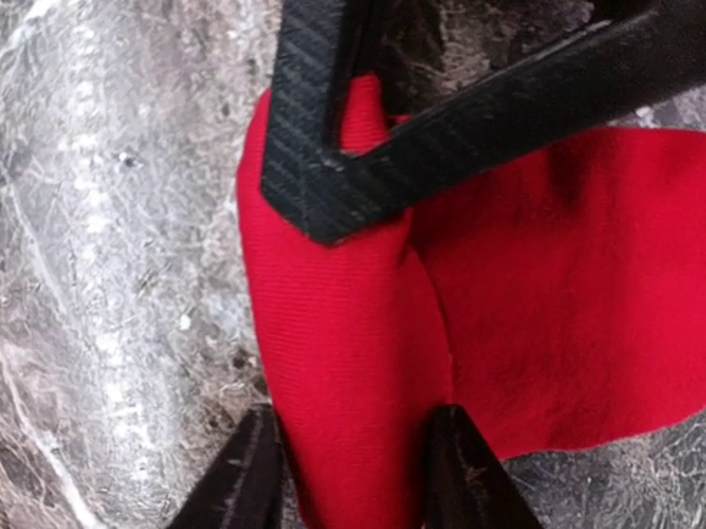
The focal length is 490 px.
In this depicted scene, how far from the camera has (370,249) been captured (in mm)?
77

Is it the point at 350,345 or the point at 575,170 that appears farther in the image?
the point at 575,170

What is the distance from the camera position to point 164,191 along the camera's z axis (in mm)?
93

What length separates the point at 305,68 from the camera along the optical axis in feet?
0.203

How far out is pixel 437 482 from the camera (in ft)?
0.260

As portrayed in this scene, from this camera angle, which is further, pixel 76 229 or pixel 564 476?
pixel 564 476

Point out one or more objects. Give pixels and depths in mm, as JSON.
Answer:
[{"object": "thick roll", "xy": [344, 344], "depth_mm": 79}, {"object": "bright red sock", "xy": [594, 285], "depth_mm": 104}]

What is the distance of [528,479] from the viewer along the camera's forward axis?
11.4 centimetres

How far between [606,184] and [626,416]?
0.192 feet

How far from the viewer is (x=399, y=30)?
3.84 inches

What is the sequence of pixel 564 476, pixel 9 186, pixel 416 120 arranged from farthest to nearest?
pixel 564 476
pixel 9 186
pixel 416 120

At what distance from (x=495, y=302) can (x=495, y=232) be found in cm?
1.5

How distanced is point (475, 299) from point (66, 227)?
0.086m

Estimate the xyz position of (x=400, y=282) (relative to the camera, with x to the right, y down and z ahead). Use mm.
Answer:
(8, 3, 81)

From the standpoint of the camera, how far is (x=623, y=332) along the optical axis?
4.18 inches

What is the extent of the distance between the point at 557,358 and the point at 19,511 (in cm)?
13.7

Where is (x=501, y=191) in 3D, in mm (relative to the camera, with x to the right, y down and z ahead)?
(31, -15, 99)

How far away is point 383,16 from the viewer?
0.225 ft
